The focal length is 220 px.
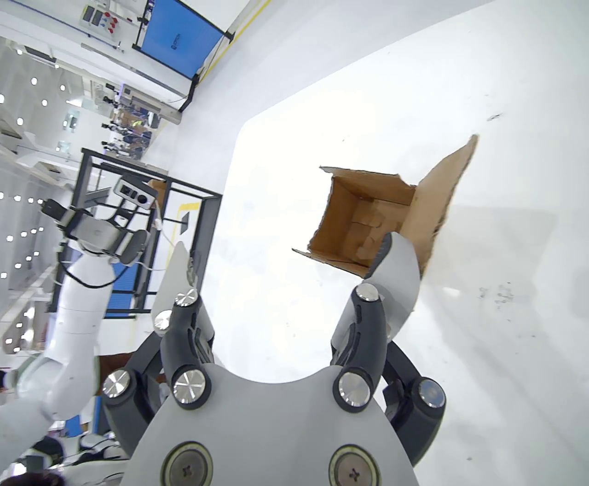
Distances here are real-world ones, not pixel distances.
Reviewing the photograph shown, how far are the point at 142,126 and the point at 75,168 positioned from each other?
1.49m

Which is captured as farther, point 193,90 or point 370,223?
point 193,90

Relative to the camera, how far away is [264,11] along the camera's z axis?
2294 millimetres

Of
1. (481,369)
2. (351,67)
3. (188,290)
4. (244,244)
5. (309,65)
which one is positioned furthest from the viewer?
(309,65)

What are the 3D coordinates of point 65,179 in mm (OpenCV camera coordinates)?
(-3963, -1049, 3972)

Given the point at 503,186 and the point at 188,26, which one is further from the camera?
the point at 188,26

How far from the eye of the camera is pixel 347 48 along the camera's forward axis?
1.25 meters

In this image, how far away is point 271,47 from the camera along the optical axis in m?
1.99

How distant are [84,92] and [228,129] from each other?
11.971 feet

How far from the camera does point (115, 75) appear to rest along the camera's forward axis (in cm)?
328.2

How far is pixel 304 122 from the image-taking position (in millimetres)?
419

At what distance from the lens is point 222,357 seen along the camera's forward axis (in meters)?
0.47

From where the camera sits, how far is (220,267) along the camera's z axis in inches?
22.22

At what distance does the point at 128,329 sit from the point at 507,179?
13.558ft

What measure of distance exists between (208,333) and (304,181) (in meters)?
0.34

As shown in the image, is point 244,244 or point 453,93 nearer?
point 453,93

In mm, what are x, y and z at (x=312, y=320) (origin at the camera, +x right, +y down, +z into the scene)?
(46, 122, 316)

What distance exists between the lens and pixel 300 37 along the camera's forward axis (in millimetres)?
1653

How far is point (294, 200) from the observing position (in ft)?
1.31

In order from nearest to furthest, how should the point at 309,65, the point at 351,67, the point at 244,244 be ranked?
the point at 351,67
the point at 244,244
the point at 309,65

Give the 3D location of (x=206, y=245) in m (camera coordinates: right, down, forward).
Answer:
(-0.465, 0.062, 1.400)

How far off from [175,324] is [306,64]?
1932mm

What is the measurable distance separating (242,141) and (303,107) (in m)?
0.24
